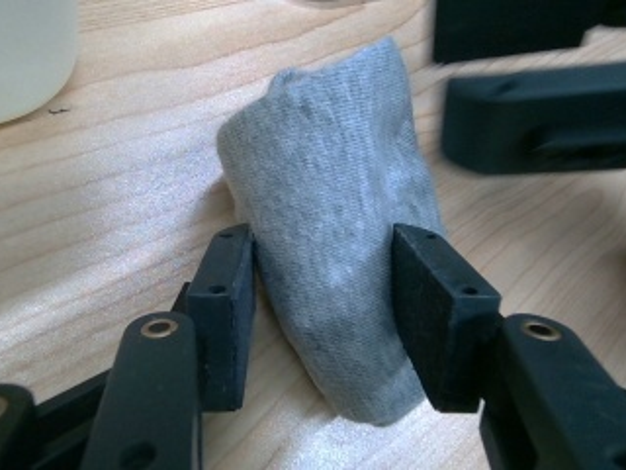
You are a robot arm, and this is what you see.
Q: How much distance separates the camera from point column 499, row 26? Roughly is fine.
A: 12 cm
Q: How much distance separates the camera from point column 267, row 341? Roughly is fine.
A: 11 cm
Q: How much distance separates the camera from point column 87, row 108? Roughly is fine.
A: 11 cm
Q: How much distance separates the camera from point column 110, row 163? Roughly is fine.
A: 11 cm
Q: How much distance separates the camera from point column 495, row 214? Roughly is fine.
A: 16 cm
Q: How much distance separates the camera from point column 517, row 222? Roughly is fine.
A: 17 cm
